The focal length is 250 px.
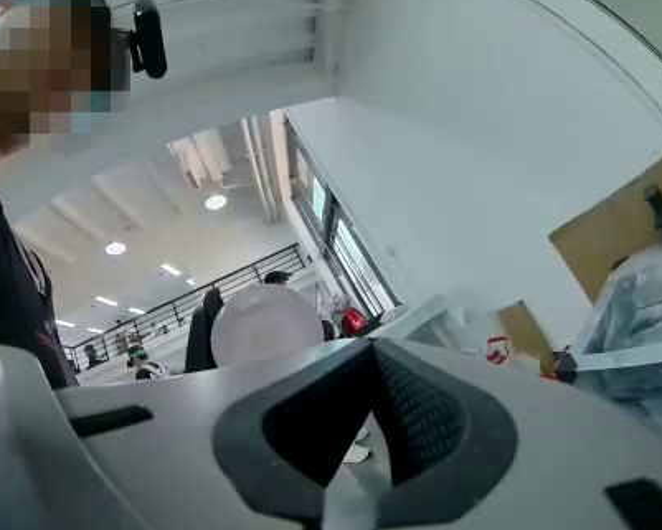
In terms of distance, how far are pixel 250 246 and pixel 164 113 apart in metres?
5.28

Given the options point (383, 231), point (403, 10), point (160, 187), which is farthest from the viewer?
point (160, 187)

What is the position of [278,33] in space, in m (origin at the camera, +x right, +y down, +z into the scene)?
(-0.448, -1.562, 1.305)

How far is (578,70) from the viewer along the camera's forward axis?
36.7cm

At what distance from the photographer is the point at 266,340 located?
0.563ft

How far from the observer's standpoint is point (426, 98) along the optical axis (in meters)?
0.99

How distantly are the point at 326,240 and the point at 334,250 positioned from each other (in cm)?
32.6

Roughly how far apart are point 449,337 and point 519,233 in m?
0.73

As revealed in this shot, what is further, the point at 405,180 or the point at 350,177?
the point at 350,177

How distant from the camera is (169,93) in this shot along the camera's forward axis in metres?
1.40

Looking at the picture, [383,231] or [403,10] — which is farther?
[383,231]

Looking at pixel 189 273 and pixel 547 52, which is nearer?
pixel 547 52

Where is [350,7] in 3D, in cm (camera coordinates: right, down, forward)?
(4.4, -157.4, 105.8)

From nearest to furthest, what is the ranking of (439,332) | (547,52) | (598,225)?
(547,52) < (598,225) < (439,332)

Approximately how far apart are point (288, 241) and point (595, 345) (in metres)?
6.65

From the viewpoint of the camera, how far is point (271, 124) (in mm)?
4389

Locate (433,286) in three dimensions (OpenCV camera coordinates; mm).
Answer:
(758, 178, 1778)

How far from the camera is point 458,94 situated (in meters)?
0.82

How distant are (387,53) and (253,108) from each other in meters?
1.01

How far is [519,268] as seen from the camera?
38.25 inches

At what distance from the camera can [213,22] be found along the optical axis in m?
1.07

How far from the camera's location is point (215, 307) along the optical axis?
7.07 inches

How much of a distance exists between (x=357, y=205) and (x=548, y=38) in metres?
2.04
